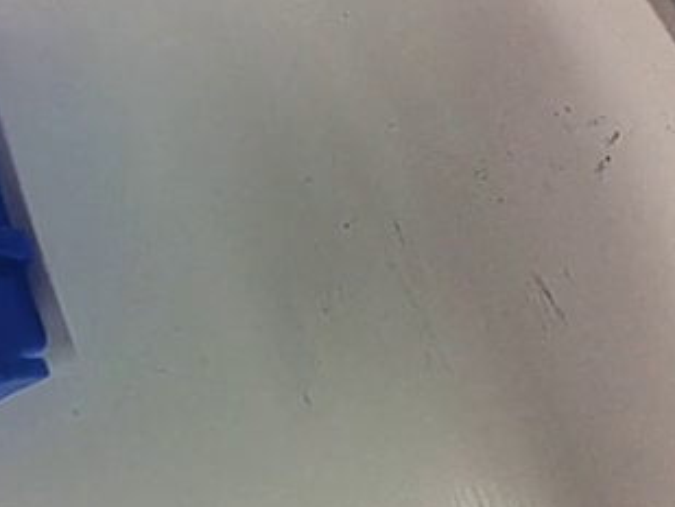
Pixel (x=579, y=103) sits 27 centimetres from the camera.
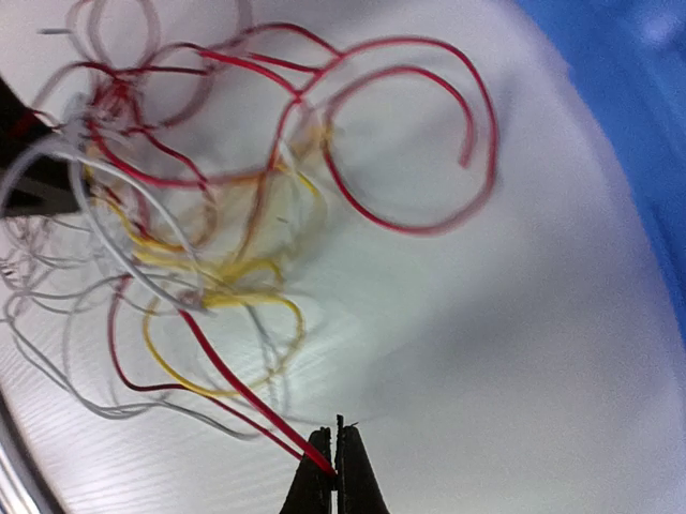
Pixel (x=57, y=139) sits 8 centimetres from the camera.
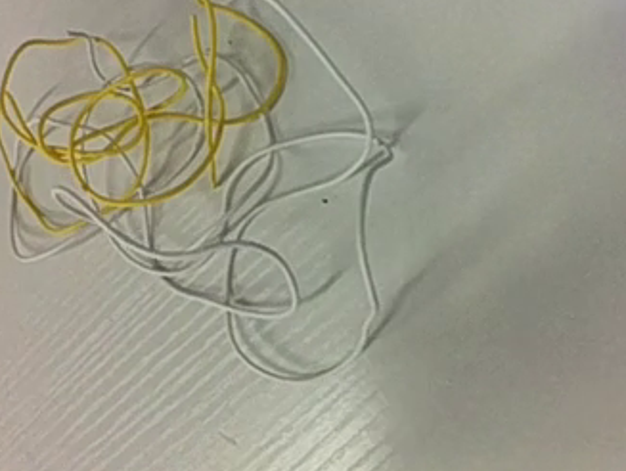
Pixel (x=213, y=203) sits 21 centimetres from the camera.
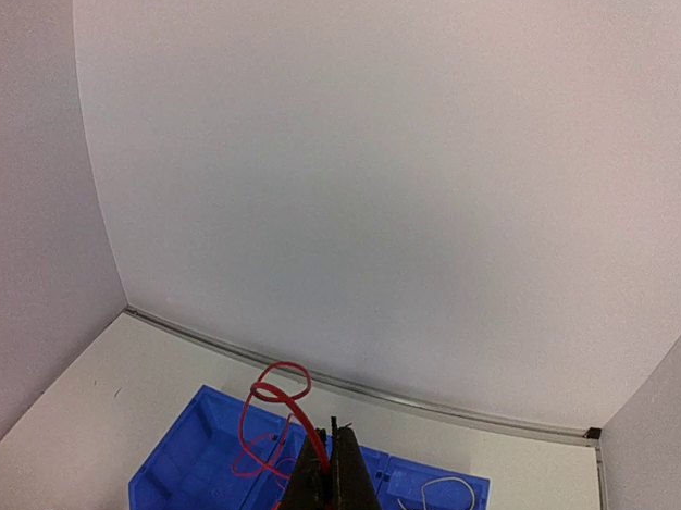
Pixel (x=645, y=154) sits 35 centimetres from the camera.
